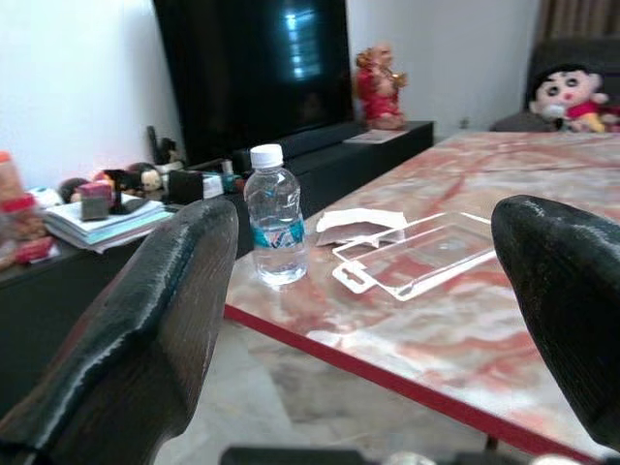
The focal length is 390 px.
The bottle at (276, 230) sits 0.360 m from the camera.
From the viewpoint of this photo, point (350, 268) is 0.369 m away.
The z-distance from the camera to point (172, 197) is 1.178 m.
Point (474, 422) lies at roughly 0.234 m from the camera.
From where the picture was taken, point (534, 317) is about 0.083 m away.
As far as I can tell, point (449, 336) is 0.292 m from the camera.
From the camera's viewpoint, the closer of point (356, 336) and point (190, 413) is point (190, 413).
